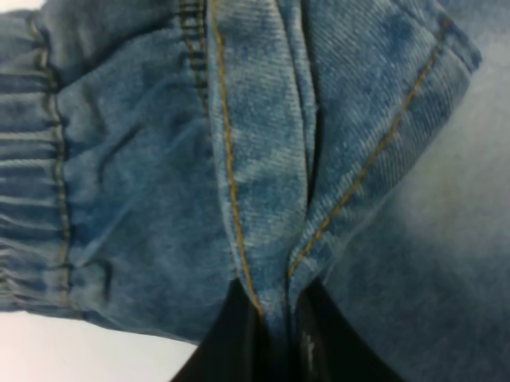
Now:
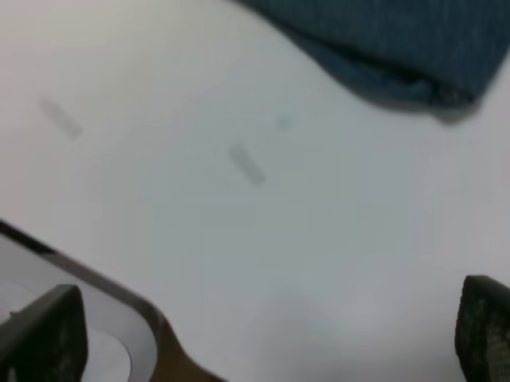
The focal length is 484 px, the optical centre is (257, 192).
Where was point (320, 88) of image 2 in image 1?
out of view
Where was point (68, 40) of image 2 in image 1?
out of view
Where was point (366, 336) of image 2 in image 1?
out of view
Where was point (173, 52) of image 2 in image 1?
out of view
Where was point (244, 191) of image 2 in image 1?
out of view
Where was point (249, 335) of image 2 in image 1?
out of view
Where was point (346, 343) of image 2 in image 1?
out of view
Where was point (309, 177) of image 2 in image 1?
out of view
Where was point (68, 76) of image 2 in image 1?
out of view
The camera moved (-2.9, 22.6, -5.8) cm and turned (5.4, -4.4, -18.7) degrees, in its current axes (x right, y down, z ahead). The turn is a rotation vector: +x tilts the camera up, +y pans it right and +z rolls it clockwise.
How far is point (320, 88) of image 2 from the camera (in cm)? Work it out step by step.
Same point in image 1: out of view, so can't triangulate
Depth by eye ~ 31.8 cm
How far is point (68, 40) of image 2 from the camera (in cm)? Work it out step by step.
Same point in image 1: out of view, so can't triangulate
Depth by eye ~ 30.2 cm
